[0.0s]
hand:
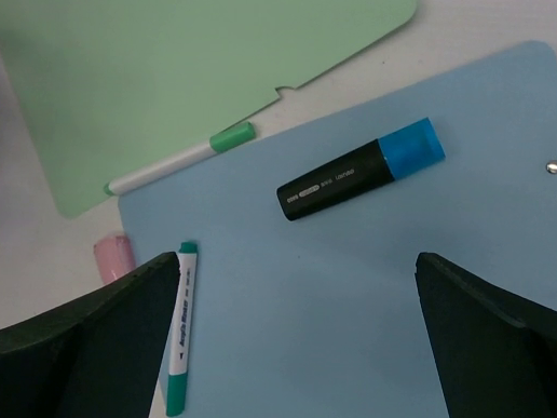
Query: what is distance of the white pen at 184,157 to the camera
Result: 30.5 centimeters.
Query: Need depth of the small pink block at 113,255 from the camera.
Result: 31.8 centimeters.
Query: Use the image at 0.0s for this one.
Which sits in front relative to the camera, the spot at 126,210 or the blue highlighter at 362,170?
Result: That's the blue highlighter at 362,170.
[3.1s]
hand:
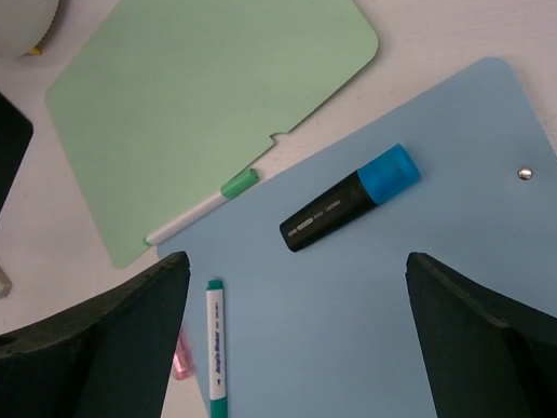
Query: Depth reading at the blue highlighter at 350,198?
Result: Its depth is about 27.5 centimeters.
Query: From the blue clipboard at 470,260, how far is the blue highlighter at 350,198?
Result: It's about 8.3 centimeters.
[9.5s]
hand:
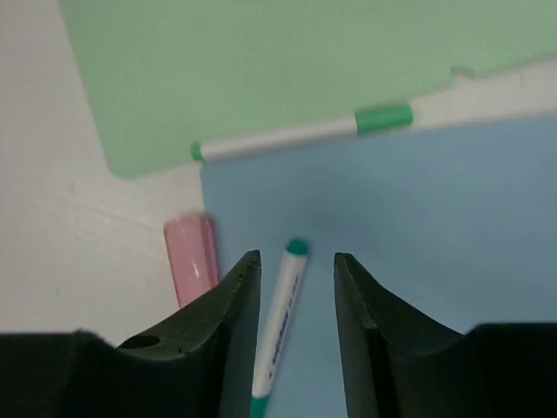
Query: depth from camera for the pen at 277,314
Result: Looks like 24.1 centimeters.
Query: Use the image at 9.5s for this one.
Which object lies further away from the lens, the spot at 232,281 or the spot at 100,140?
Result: the spot at 100,140
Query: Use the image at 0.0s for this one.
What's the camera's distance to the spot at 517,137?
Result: Its depth is about 23.8 centimeters.
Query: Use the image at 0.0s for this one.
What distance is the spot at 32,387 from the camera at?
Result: Around 7.1 centimeters.
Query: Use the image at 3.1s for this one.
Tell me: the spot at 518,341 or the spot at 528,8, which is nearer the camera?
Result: The spot at 518,341 is the nearer one.
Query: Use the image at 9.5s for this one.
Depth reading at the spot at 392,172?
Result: Maybe 23.2 centimeters.
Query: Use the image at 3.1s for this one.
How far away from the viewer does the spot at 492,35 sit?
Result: Its depth is about 25.0 centimeters.
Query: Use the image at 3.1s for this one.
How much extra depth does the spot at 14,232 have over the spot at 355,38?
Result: Something like 19.5 centimeters.
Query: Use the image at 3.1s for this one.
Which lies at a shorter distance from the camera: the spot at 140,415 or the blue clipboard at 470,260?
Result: The spot at 140,415 is nearer.
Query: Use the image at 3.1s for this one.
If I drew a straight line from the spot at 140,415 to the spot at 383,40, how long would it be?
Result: Looks like 26.4 centimeters.
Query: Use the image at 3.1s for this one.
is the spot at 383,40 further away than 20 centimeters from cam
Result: yes
